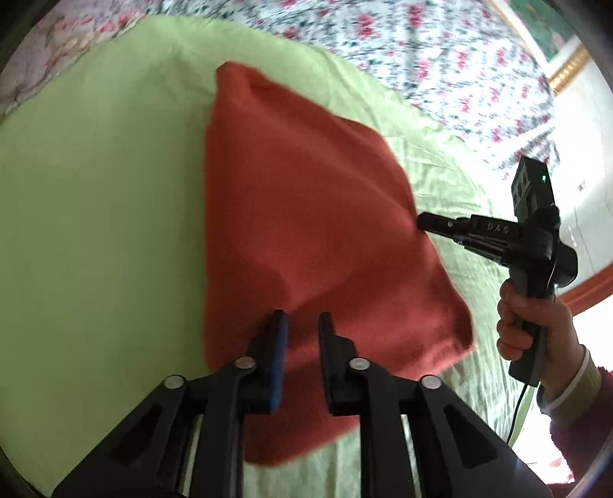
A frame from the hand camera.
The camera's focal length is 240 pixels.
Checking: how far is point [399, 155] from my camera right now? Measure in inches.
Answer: About 12.5 in.
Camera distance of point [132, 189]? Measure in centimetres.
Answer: About 14.5 cm.
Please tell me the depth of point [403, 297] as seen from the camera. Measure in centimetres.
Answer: About 17.4 cm.
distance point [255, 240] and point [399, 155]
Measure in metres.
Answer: About 0.298 m.
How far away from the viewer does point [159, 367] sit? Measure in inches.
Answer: About 4.4 in.
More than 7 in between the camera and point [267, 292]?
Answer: No.
